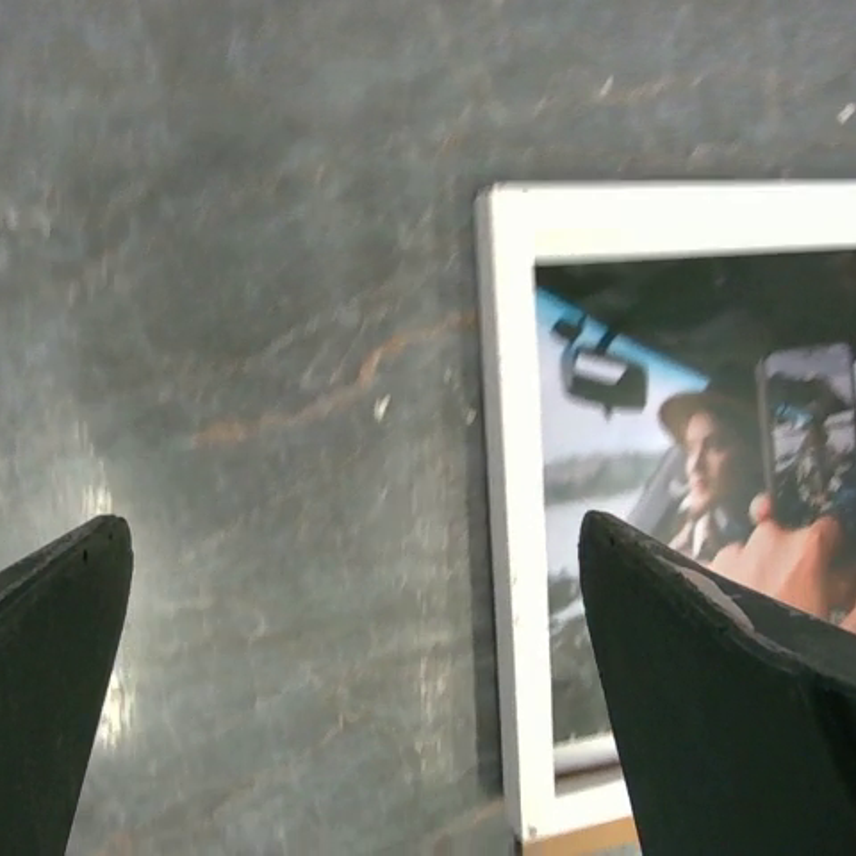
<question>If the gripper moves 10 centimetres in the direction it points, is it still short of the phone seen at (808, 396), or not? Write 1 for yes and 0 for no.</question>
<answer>1</answer>
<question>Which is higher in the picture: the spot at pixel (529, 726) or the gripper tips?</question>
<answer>the gripper tips</answer>
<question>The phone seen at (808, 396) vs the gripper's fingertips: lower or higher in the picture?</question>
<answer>higher</answer>
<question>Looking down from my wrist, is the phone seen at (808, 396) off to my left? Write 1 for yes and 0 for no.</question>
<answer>0</answer>
